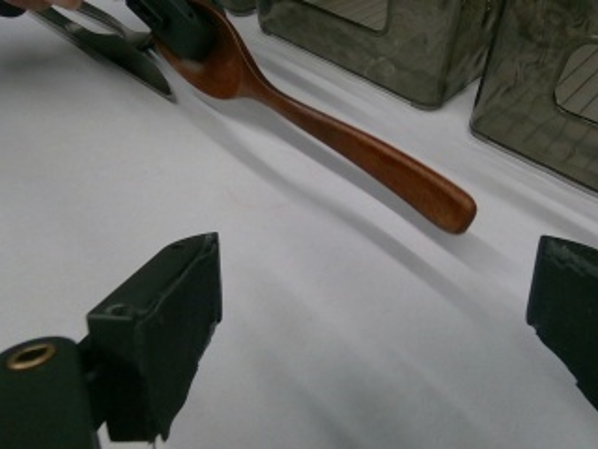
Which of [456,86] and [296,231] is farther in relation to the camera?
[456,86]

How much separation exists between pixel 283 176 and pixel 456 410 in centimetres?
11.8

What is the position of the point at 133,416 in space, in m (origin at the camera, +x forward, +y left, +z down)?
(0.065, 0.026, 0.030)

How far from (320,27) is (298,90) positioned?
4.1 centimetres

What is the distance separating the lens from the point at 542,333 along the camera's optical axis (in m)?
0.086

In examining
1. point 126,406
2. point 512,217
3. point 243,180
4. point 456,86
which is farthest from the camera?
point 456,86

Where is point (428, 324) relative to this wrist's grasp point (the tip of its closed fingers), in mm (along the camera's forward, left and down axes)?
(23, -25, 27)

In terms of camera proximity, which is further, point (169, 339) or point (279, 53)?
point (279, 53)

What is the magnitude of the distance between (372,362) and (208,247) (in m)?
0.071

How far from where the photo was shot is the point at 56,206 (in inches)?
7.38

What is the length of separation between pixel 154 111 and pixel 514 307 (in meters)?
0.203

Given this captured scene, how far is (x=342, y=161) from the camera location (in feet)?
0.627

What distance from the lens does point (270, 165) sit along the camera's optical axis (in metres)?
0.194

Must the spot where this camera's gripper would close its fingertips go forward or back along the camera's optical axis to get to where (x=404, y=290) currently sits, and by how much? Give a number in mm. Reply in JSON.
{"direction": "forward", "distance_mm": 32}

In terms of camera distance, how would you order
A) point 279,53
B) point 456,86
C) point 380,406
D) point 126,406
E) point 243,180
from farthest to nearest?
point 279,53 → point 456,86 → point 243,180 → point 380,406 → point 126,406

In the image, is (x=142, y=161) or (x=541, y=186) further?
(x=142, y=161)

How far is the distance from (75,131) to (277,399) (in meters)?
0.180

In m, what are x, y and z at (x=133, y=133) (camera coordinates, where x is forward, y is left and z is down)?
(0.219, 0.085, -0.047)

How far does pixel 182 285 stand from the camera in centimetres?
7.4

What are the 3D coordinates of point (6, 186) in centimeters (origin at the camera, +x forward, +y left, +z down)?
(20.0, 13.5, -1.8)

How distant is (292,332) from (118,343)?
0.267ft

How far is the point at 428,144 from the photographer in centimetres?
19.3

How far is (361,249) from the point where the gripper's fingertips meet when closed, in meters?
0.046

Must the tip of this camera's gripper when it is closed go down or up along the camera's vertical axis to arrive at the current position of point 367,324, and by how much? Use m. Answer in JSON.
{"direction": "down", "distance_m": 0.027}

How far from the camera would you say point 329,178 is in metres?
0.184

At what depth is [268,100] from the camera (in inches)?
7.74

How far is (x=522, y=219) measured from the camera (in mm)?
158
